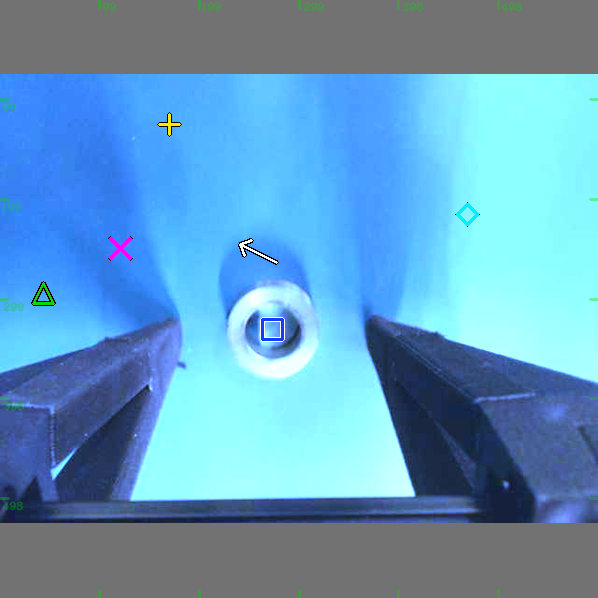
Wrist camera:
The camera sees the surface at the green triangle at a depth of 165 mm.
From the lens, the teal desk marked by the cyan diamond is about 166 mm away.
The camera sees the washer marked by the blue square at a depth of 170 mm.
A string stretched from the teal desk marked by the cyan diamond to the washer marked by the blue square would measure 64 mm.
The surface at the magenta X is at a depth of 164 mm.
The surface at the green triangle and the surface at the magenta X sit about 25 mm from each other.
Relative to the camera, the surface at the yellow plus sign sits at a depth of 158 mm.
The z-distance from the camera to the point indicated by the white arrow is 165 mm.
